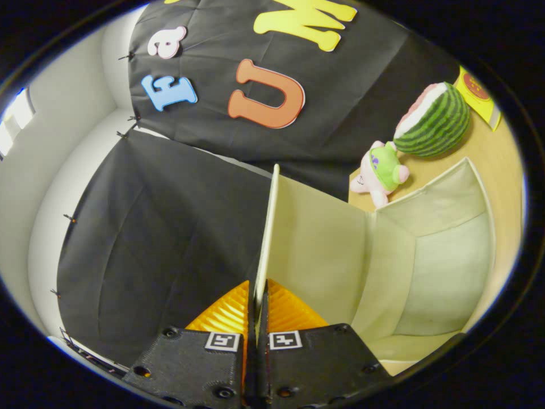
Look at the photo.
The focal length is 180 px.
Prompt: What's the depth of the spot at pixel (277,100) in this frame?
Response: Roughly 60.6 cm.

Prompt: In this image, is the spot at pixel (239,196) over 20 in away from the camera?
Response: Yes.

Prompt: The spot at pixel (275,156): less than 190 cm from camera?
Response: Yes.

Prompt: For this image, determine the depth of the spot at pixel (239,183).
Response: Roughly 97.1 cm.

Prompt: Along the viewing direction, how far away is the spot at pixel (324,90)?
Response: Roughly 50.5 cm.

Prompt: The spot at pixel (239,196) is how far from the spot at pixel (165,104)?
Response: Roughly 75.7 cm.

